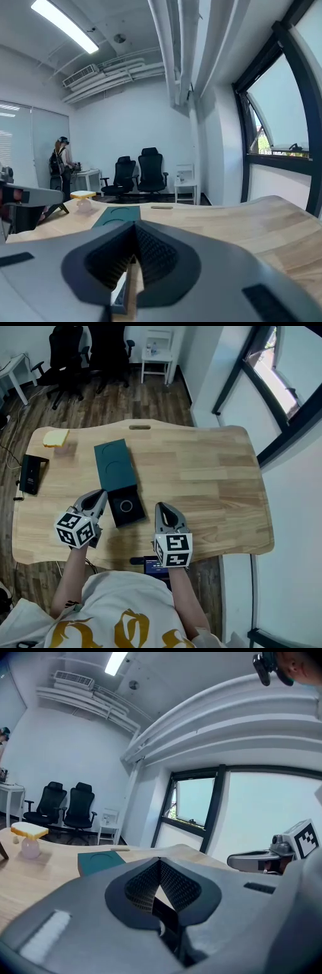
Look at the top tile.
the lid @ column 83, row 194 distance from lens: 0.50 m
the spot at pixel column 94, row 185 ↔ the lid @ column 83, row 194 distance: 2.65 m
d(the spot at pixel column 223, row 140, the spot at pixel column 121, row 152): 2.07 m
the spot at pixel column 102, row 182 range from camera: 2.60 m
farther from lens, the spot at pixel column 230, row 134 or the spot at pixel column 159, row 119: the spot at pixel column 159, row 119
